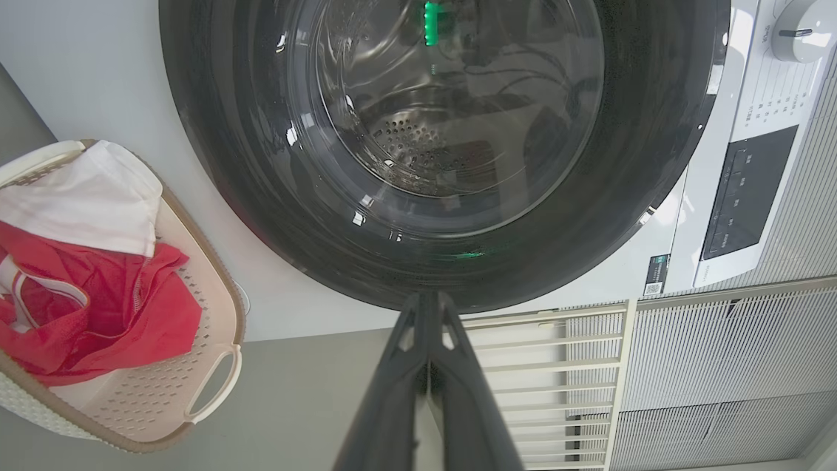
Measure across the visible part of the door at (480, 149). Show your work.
Actual size ≈ 49.2 cm
Edges: (195, 149), (692, 149)
Size in pixels = 692 − 195 = 497 px
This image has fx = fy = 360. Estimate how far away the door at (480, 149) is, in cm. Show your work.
Depth = focal length × actual size ÷ size in pixels = 360 × 49.2 ÷ 497 = 35.6 cm
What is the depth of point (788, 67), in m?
0.331
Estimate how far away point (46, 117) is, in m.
0.390
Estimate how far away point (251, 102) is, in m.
0.350
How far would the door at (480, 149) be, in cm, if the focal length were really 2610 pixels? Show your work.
Depth = focal length × actual size ÷ size in pixels = 2610 × 49.2 ÷ 497 = 258.4 cm
